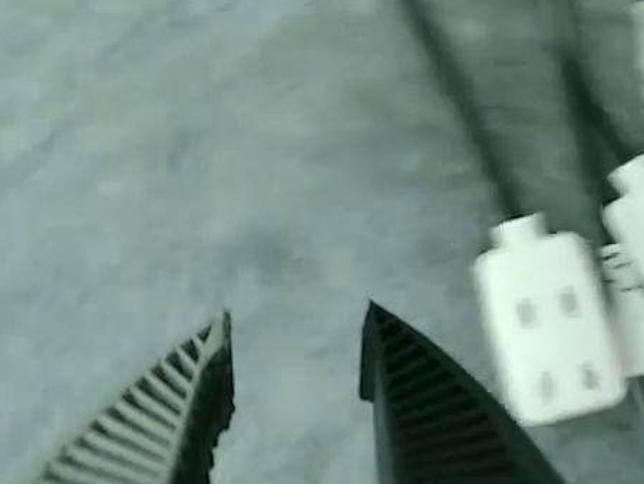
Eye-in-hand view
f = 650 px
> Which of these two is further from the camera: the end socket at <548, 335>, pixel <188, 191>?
Pixel <188, 191>.
